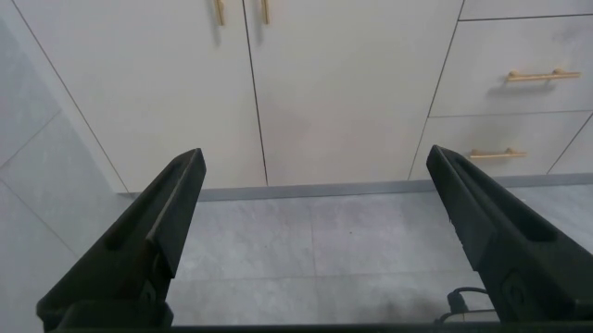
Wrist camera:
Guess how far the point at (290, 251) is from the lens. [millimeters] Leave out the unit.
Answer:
863
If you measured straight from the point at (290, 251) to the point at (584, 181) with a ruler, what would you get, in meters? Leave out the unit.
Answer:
1.04
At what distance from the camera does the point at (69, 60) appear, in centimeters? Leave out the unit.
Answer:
61
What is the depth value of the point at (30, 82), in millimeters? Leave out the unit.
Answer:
605
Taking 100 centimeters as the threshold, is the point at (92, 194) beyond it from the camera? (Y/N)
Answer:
N
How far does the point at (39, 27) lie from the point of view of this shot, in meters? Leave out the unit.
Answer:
0.57
